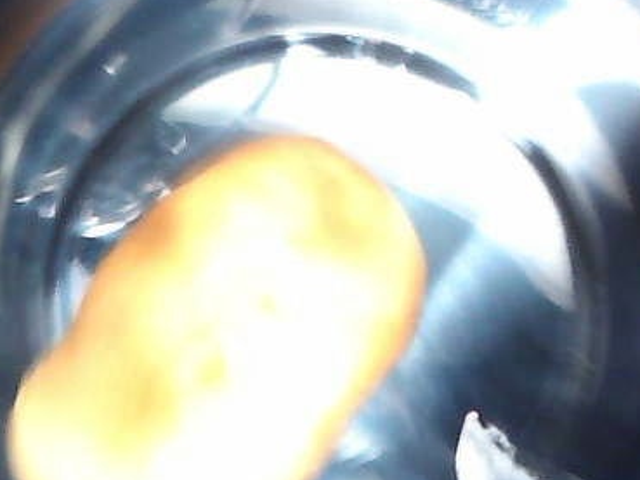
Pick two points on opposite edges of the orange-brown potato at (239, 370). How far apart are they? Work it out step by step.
Real span ≈ 5.4 cm
Opposite edges: (96, 271), (340, 439)
Span in pixels = √((340 - 96)² + (439 - 271)²) = 296 px
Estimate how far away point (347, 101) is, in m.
0.184
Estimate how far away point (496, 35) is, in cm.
17.1
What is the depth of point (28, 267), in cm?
18.6
